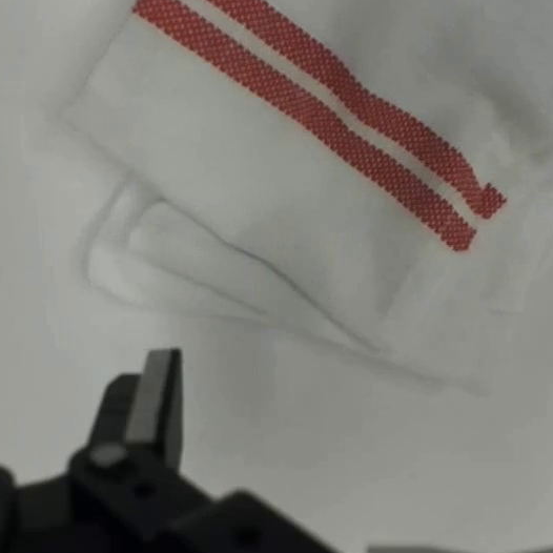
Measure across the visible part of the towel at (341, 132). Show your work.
Physical size ~ 16.6 cm
Edge pixels: (131, 8), (549, 255)
Apparent size = sqrt((549 - 131)**2 + (255 - 8)**2) = 486 px
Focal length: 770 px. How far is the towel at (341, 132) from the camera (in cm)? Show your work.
Depth = focal length * physical size / apparent size = 770 * 16.6 / 486 = 26.3 cm
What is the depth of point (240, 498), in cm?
9.8
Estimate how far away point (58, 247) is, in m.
0.299
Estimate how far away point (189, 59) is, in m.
0.244
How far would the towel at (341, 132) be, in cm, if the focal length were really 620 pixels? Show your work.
Depth = focal length * physical size / apparent size = 620 * 16.6 / 486 = 21.2 cm
